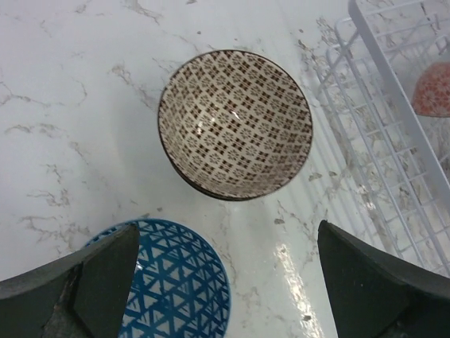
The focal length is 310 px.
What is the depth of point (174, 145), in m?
0.236
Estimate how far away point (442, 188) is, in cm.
21.4
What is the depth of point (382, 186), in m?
0.336
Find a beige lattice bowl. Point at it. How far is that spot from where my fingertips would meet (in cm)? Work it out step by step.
Where the fingertips would meet: at (227, 230), depth ≈ 14.9 cm
Beige lattice bowl: at (234, 115), depth ≈ 28.1 cm
Forward = object depth - fingertip depth = 28.1 - 14.9 = 13.2 cm
Right of the fingertips ≈ 0.5 cm
Down from the fingertips ≈ -8.7 cm
Total distance = √(forward² + right² + down²) = √(13.2² + 0.5² + (-8.7)²) = 15.8 cm
